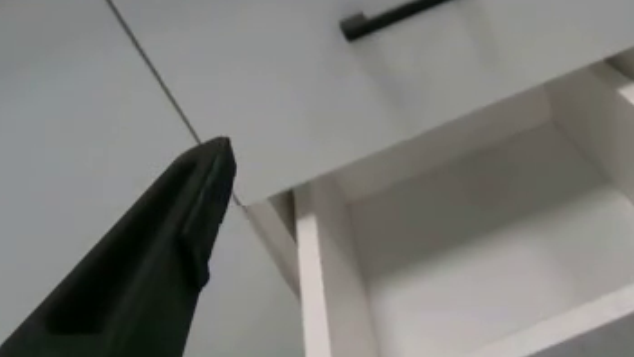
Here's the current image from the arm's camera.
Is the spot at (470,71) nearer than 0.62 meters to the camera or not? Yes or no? Yes
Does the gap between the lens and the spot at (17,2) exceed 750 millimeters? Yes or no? No
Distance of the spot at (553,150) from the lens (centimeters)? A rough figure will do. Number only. 67
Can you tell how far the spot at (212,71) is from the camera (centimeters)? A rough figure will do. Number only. 45
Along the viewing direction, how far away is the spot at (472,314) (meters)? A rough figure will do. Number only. 0.54
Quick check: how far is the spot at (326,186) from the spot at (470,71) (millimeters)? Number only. 234
